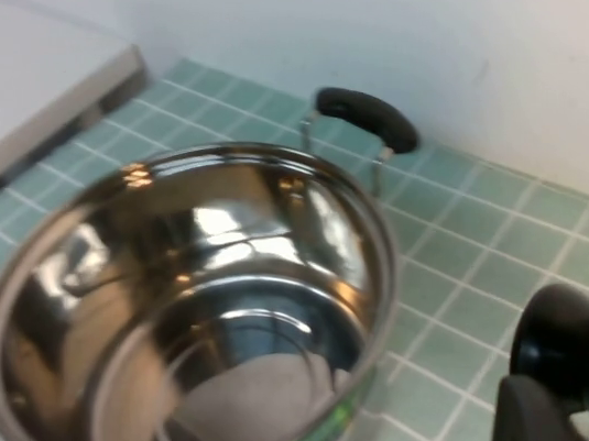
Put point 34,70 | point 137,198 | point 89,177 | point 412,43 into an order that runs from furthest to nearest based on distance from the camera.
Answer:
point 34,70, point 89,177, point 412,43, point 137,198

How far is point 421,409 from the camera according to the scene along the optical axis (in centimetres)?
43.9

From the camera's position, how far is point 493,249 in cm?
52.8

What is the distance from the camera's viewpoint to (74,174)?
66.3 centimetres

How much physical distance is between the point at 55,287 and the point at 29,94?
400 millimetres

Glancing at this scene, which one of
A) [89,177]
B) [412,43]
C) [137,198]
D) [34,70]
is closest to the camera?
[137,198]

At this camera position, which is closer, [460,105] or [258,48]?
[460,105]

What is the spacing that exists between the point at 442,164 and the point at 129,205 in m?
0.29

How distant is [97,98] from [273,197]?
415mm

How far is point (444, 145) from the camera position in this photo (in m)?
0.62

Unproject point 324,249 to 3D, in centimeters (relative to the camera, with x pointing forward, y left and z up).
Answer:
(45.9, -2.0, -2.0)

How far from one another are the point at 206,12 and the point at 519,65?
13.38 inches

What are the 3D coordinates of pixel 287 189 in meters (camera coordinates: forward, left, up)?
(0.446, 0.004, 0.021)

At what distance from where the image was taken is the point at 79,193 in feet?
1.42

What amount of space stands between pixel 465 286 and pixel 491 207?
88 mm

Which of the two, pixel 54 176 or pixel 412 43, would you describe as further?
pixel 54 176

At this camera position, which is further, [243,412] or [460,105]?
[460,105]

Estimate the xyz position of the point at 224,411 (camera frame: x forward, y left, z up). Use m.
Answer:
(0.456, 0.048, -0.132)

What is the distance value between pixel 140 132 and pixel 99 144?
0.139 feet

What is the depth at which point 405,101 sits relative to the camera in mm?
612

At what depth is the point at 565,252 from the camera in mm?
516

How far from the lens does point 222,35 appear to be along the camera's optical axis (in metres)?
0.71

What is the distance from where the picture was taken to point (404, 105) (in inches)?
24.22
